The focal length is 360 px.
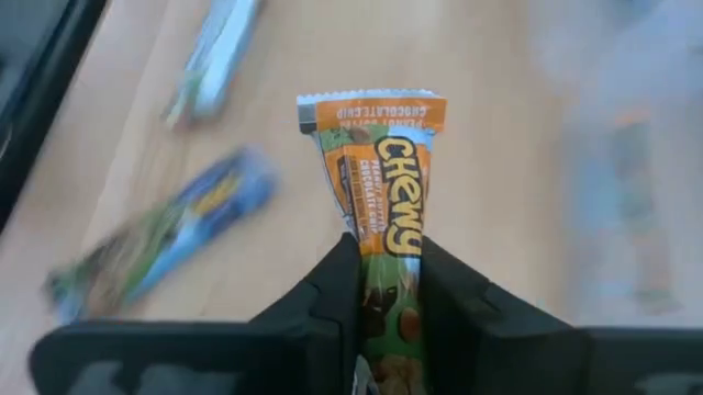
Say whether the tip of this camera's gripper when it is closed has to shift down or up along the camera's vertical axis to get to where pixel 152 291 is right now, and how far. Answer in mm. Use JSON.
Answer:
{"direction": "down", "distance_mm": 33}

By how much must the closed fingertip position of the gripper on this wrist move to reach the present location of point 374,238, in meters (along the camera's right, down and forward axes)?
(-0.005, -0.008, -0.021)

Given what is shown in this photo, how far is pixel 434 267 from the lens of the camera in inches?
3.27

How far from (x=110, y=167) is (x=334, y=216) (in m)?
0.143

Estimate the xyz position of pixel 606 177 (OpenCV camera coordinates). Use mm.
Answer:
(173, -14, 237)

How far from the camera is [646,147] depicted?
0.248 m

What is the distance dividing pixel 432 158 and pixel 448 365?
0.174 m

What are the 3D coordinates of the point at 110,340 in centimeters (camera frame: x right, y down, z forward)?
(-2.3, 1.4, 3.4)

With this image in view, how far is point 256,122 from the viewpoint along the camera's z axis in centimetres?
23.6

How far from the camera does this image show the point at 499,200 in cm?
22.6

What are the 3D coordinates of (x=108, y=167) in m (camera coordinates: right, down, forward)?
(-0.151, -0.019, 0.218)

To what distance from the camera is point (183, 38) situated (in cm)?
25.7

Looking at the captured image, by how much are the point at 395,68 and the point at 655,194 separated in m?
0.196

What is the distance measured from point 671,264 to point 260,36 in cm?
31.4

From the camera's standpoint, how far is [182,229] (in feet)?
0.623

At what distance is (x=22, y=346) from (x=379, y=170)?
213mm

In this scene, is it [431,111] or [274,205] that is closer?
[431,111]

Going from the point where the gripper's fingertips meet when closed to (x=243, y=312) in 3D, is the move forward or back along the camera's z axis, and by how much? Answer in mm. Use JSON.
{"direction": "forward", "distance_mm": 83}

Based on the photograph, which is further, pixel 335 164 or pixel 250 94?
pixel 250 94

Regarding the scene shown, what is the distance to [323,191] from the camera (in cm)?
22.1

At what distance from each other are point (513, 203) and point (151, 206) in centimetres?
21.6

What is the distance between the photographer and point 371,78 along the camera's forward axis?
254 mm

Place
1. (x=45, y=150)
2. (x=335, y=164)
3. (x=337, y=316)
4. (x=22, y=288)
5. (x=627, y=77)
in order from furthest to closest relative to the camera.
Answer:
(x=627, y=77) > (x=45, y=150) > (x=22, y=288) > (x=335, y=164) > (x=337, y=316)

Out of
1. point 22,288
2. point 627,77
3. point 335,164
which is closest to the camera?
point 335,164

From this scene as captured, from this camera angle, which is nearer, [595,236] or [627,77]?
[595,236]

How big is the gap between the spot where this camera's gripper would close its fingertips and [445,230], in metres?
0.117

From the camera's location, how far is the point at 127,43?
25.3 centimetres
